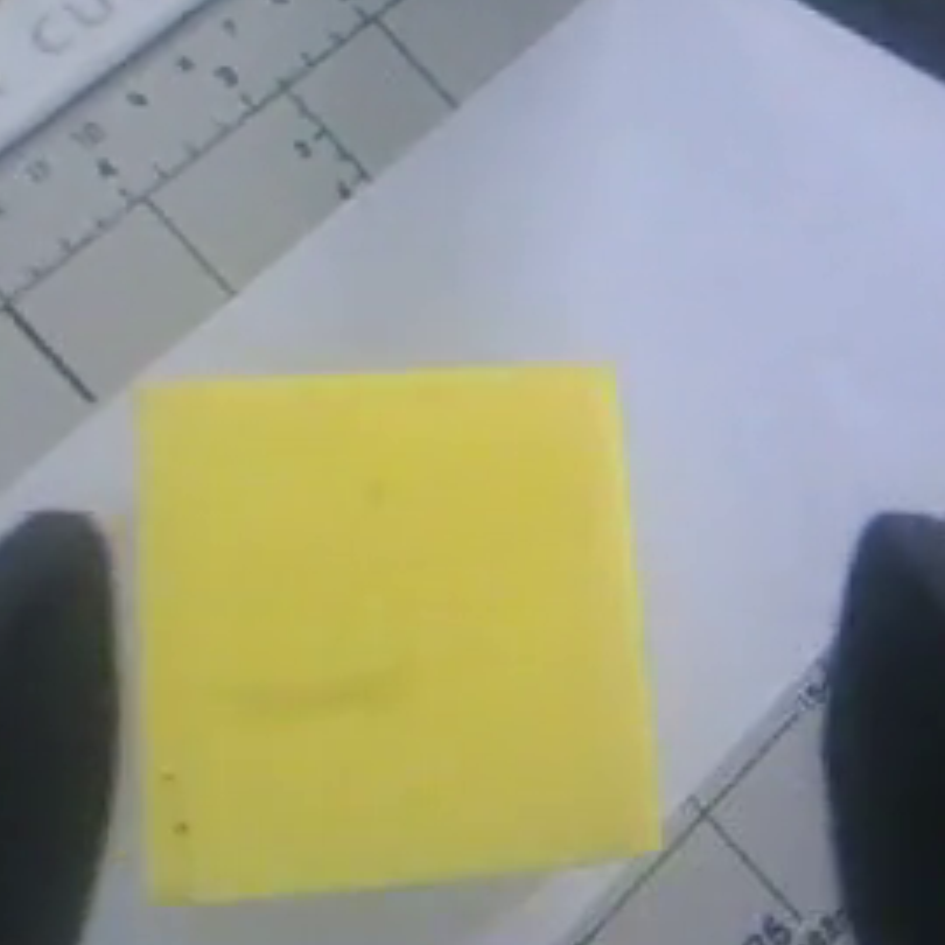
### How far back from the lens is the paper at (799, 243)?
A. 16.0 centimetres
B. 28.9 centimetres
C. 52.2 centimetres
B

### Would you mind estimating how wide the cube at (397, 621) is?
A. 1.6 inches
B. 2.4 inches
B

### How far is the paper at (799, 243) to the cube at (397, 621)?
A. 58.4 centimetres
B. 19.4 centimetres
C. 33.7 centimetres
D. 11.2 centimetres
D

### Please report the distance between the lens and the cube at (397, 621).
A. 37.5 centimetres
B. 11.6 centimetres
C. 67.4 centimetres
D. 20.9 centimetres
D

